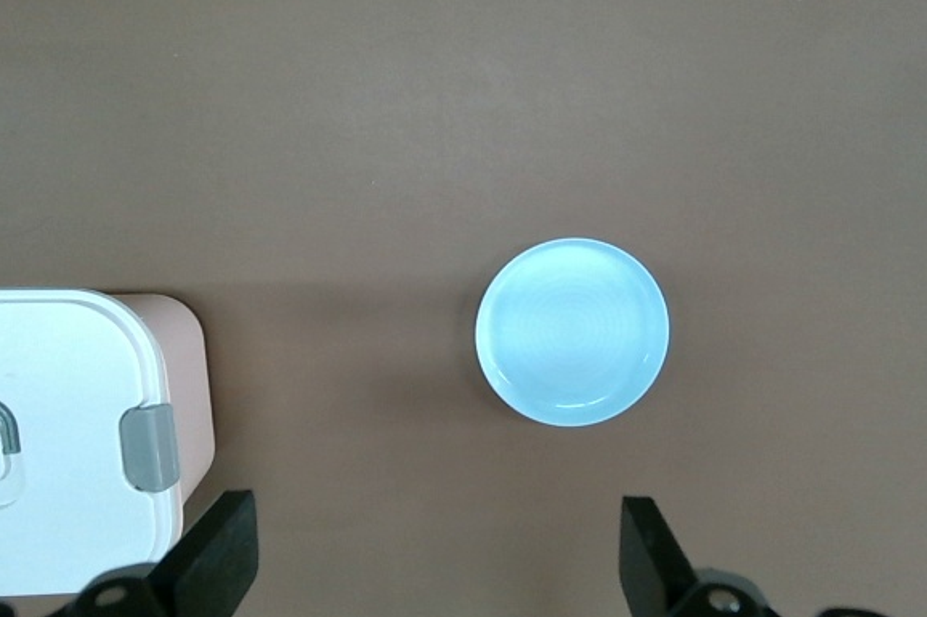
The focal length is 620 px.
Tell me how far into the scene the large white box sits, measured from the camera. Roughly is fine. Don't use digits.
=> Forty-five centimetres
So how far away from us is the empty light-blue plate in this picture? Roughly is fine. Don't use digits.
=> Sixty centimetres
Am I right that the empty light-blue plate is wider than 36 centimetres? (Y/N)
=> N
